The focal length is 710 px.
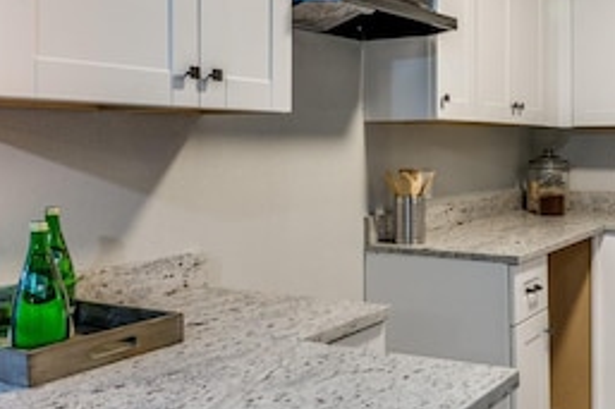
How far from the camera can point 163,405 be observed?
1.28 meters

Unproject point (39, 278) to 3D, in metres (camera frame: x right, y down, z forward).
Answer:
(-0.47, 0.13, 1.50)

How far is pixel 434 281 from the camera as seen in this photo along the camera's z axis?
261cm

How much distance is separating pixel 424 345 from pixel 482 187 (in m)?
1.12

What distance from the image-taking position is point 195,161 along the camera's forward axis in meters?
2.18

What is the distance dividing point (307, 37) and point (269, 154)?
0.44 m

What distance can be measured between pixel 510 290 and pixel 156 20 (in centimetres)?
146

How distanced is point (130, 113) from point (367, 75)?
3.35ft

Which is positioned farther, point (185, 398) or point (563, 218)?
point (563, 218)

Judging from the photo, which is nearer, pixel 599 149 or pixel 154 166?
pixel 154 166

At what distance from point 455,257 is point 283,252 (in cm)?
60

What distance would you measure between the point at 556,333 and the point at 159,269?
77.5 inches

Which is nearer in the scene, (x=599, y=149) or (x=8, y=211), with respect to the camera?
(x=8, y=211)

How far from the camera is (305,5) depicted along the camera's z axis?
199cm

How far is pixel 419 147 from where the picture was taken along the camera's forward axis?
307cm

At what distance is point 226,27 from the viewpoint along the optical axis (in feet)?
5.80

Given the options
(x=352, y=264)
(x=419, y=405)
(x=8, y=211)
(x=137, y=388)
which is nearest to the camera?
(x=419, y=405)

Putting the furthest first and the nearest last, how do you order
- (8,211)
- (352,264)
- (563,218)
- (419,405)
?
(563,218) → (352,264) → (8,211) → (419,405)

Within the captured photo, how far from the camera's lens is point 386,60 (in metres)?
2.67

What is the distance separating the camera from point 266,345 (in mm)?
1586

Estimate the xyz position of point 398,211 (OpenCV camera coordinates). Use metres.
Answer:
(0.36, 0.03, 2.76)

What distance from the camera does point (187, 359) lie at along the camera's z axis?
4.99 ft

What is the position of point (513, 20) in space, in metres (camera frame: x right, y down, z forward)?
(0.91, -0.82, 3.02)
